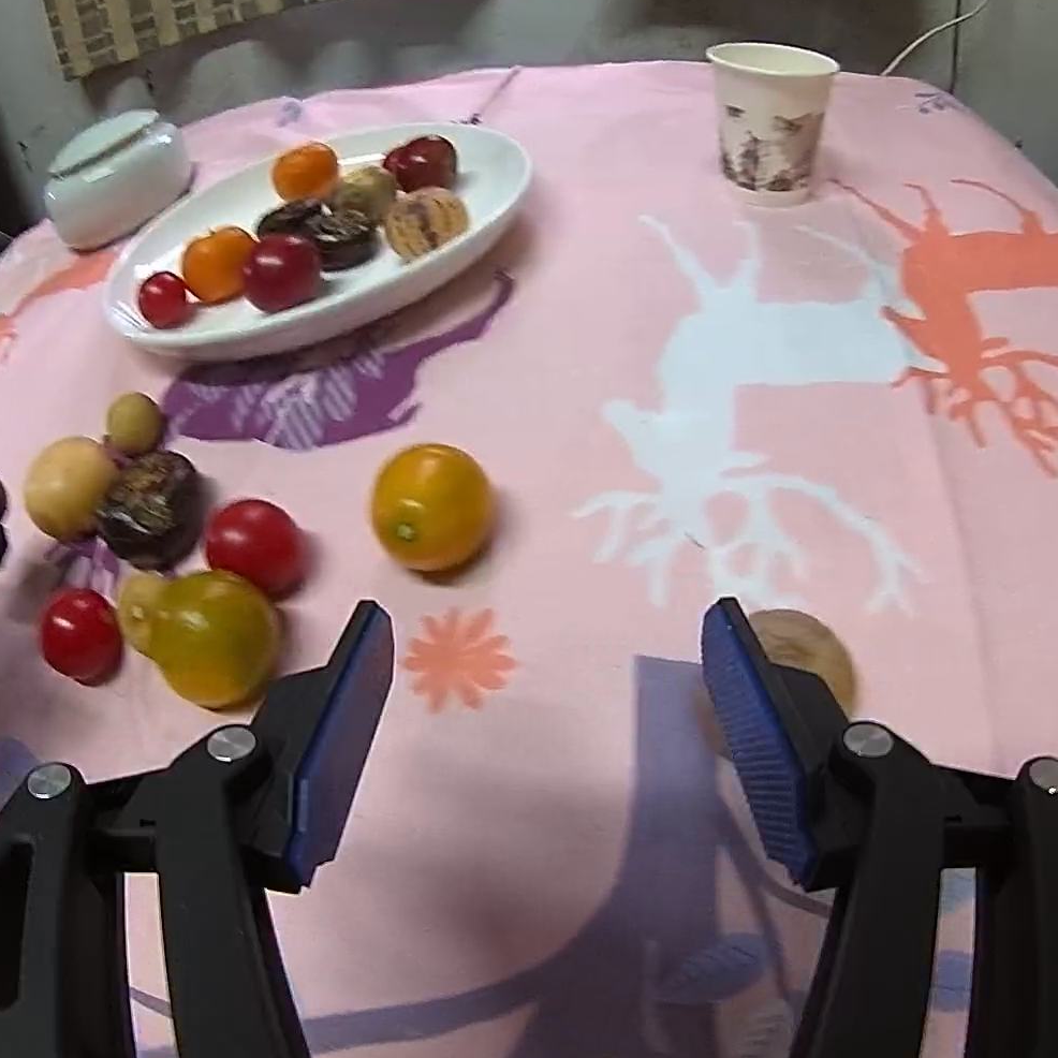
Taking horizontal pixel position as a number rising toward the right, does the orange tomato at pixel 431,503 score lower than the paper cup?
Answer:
yes
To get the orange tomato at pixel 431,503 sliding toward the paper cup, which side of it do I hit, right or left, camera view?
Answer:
left
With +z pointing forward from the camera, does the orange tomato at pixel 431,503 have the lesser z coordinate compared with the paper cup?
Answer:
yes
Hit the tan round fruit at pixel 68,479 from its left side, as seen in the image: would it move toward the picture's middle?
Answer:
yes
